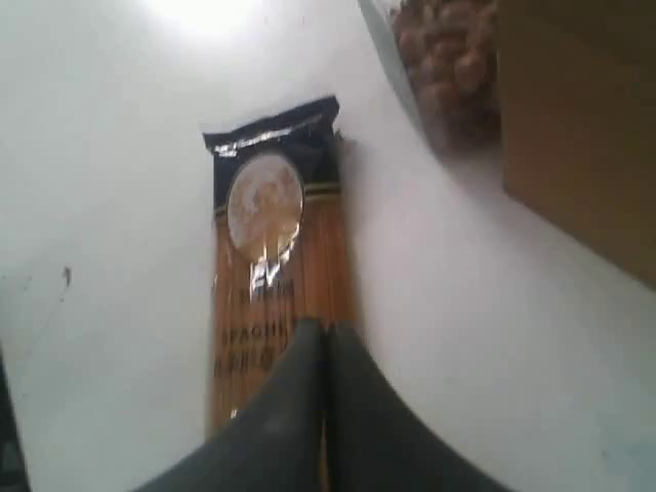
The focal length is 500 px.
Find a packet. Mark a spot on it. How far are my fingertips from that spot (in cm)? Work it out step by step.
Where the fingertips would meet: pixel (324, 358), depth ≈ 12.0 cm
Packet: pixel (281, 245), depth ≈ 29.3 cm
Ahead = object depth − fingertip depth = 29.3 − 12.0 = 17.3 cm
Right of the fingertips ≈ -2.6 cm
Down from the fingertips ≈ -2.0 cm
Straight-line distance = √(ahead² + right² + down²) = √(17.3² + (-2.6)² + (-2.0)²) = 17.6 cm
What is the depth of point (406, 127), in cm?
32.9
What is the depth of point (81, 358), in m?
0.34
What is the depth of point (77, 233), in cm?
39.1
